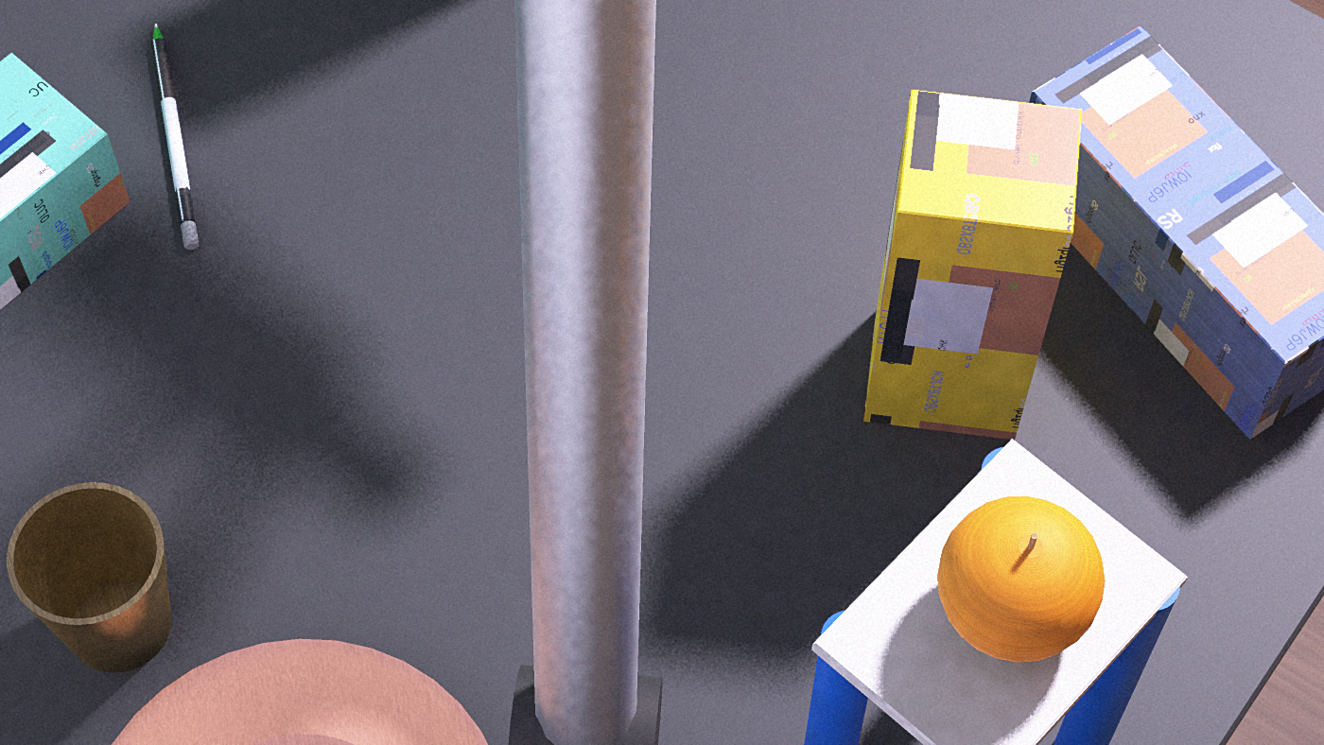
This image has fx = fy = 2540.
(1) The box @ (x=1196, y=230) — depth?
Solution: About 4.0 feet
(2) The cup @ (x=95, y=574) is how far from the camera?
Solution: About 4.0 feet
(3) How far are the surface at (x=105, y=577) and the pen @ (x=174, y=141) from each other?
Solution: About 0.8 feet
